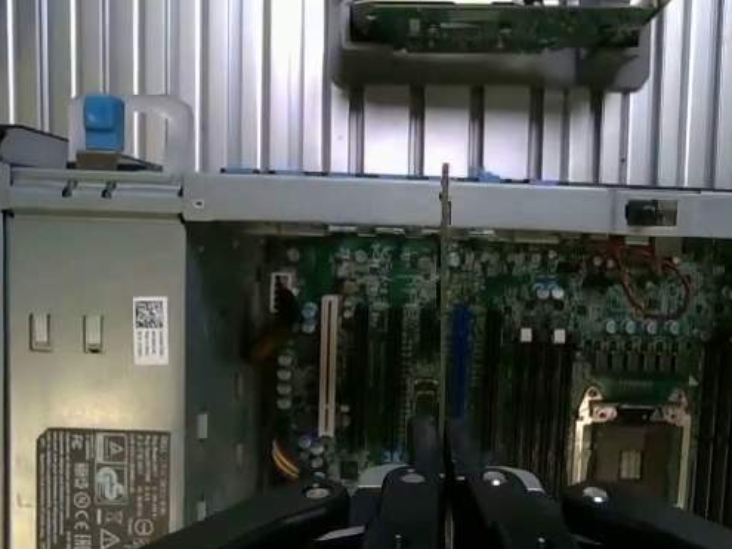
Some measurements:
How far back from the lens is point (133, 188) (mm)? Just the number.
216

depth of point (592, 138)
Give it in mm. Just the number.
379

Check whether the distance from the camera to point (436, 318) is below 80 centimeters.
Yes.

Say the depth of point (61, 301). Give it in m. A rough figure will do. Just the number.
0.22

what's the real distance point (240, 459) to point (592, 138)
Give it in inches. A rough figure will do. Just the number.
12

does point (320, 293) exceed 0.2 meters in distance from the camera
Yes.

